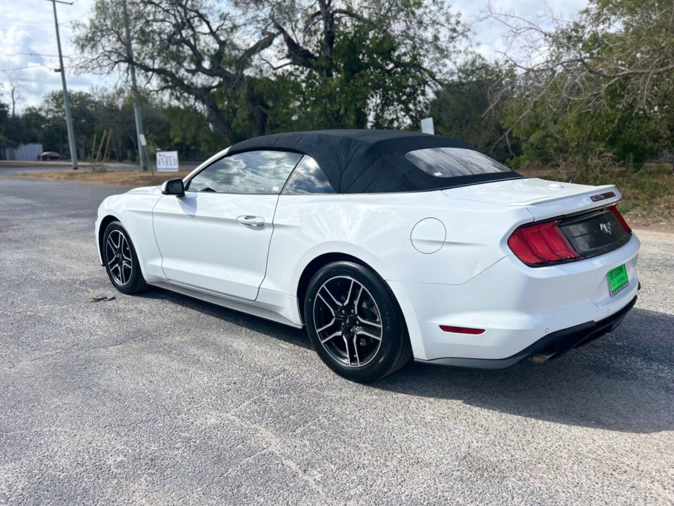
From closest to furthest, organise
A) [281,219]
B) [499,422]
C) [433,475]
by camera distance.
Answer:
[433,475] → [499,422] → [281,219]

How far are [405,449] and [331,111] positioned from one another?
20.0 m

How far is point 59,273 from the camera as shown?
653 centimetres

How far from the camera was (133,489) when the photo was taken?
2.44 m

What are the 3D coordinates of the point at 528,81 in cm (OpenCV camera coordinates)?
(478, -426, 1354)

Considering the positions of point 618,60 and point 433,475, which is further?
point 618,60

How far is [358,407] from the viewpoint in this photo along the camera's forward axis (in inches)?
124

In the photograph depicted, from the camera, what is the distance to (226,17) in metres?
23.7

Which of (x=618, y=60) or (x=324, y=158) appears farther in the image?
(x=618, y=60)

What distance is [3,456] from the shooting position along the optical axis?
271 centimetres

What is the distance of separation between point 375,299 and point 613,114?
580 inches

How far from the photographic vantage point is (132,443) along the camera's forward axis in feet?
9.21

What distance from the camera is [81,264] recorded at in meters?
7.05

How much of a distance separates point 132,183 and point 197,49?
22.5 feet

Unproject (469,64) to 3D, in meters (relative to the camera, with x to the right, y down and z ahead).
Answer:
(5.33, -7.55, 21.75)

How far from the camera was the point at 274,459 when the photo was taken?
8.70 ft

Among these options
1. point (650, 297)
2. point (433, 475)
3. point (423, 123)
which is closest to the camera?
point (433, 475)

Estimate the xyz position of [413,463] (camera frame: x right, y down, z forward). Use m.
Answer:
(0.37, 1.00, 2.59)

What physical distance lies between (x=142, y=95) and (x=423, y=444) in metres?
27.2

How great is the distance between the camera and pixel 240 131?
3647cm

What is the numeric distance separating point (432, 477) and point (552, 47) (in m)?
13.1

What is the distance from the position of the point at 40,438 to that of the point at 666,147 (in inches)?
735

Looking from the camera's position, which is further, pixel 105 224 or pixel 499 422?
pixel 105 224
